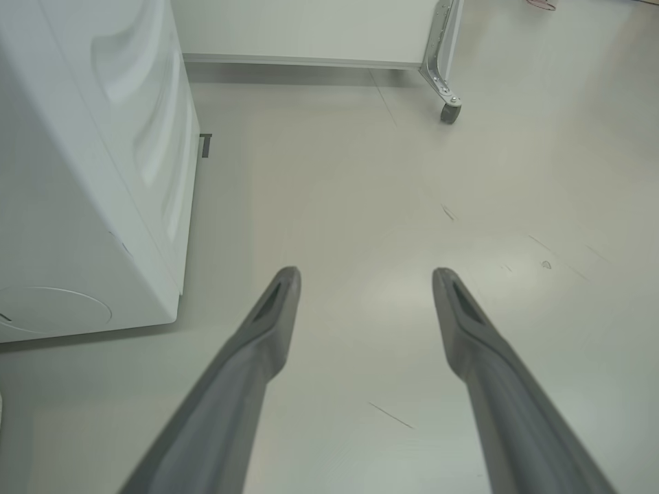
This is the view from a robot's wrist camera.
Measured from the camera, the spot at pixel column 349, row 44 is 78 cm away.
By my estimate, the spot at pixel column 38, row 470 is 33 cm from the camera.
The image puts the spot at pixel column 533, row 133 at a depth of 82 cm.
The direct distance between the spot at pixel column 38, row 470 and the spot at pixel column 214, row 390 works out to 42 cm.
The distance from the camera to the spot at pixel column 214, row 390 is 6 cm.
